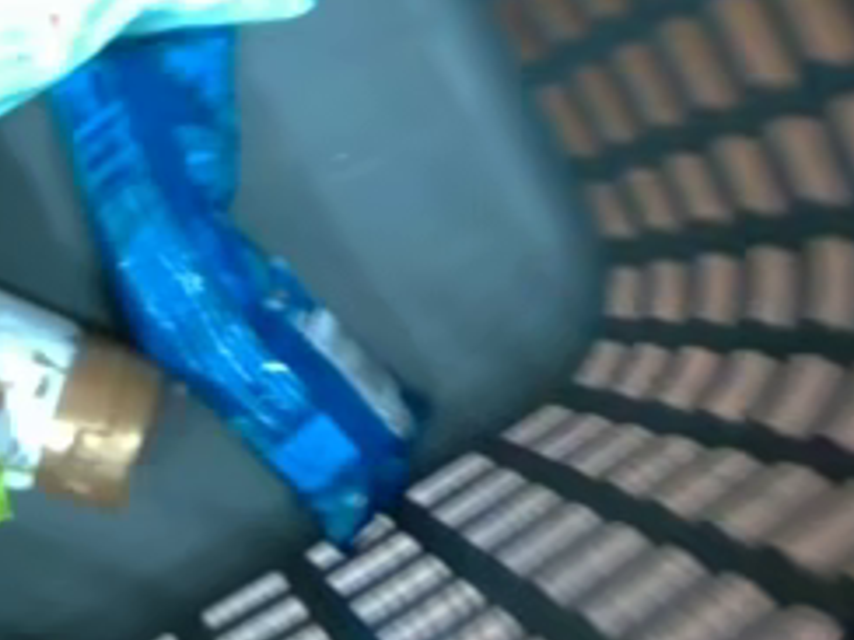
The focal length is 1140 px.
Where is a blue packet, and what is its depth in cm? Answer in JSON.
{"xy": [222, 313], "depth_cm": 32.2}
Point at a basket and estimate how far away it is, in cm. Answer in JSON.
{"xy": [831, 99], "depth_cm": 26.3}
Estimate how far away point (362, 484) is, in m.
0.334
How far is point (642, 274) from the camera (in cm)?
35.8
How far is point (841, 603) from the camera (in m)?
0.207
